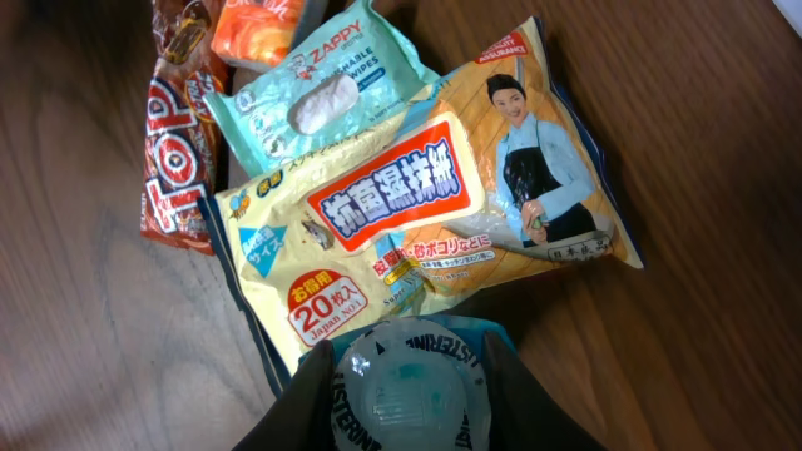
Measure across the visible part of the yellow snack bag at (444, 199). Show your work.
True size ≈ 19.5 cm
Edge pixels: (231, 286), (591, 140)
Size in pixels = √((591 − 231)² + (286 − 140)²) = 388 px
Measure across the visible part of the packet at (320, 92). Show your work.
True size ≈ 11.8 cm
Edge pixels: (233, 149), (406, 38)
Size in pixels = √((406 − 233)² + (149 − 38)²) = 206 px
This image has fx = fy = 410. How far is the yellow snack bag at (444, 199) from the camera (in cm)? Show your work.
Depth = focal length × true size ÷ size in pixels = 410 × 19.5 ÷ 388 = 20.6 cm
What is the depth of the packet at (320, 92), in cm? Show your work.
Depth = focal length × true size ÷ size in pixels = 410 × 11.8 ÷ 206 = 23.5 cm
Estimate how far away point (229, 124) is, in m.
0.24
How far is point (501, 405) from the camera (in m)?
0.07
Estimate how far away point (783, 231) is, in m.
0.22
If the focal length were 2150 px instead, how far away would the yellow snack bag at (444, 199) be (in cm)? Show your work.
Depth = focal length × true size ÷ size in pixels = 2150 × 19.5 ÷ 388 = 108.1 cm
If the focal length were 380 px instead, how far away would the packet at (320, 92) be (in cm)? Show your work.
Depth = focal length × true size ÷ size in pixels = 380 × 11.8 ÷ 206 = 21.8 cm
